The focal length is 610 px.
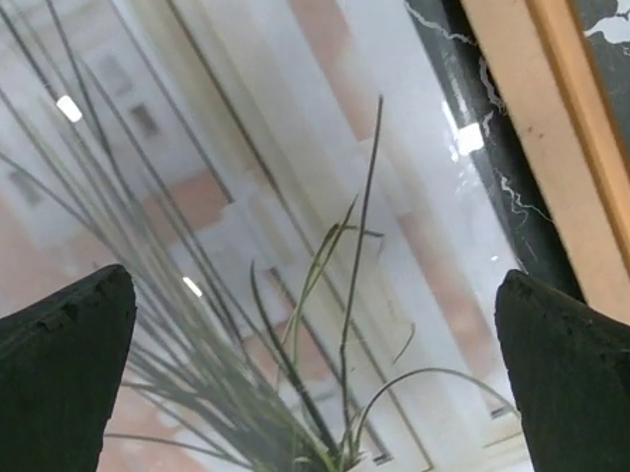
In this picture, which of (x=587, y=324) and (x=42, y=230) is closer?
(x=587, y=324)

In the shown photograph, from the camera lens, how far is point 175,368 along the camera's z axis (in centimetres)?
19.8

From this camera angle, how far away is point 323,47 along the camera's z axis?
0.528 ft

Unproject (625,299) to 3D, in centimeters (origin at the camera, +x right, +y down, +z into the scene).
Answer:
(9.7, 2.0, 19.0)

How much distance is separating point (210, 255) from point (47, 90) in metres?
0.063

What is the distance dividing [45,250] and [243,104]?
0.251 ft

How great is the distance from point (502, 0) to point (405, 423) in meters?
0.138

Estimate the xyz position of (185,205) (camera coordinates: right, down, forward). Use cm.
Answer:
(-3.7, -0.9, 17.3)

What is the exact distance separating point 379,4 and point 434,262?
79mm

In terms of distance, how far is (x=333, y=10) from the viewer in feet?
0.522

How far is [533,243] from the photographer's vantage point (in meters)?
0.191

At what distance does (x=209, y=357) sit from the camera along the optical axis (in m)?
0.196

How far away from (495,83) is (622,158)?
0.046 metres

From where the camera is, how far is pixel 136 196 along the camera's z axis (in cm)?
17.2

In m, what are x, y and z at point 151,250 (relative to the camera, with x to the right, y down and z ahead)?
(-0.048, 0.004, 0.180)

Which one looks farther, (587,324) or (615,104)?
(615,104)

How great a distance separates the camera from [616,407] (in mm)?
90

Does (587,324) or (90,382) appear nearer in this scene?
(587,324)

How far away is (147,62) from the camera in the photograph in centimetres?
15.4

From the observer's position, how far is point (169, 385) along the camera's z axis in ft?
0.660

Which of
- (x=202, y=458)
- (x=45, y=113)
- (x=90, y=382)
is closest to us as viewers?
(x=90, y=382)

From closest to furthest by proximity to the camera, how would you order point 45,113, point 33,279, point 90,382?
point 90,382 → point 45,113 → point 33,279

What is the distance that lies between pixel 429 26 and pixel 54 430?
133 millimetres
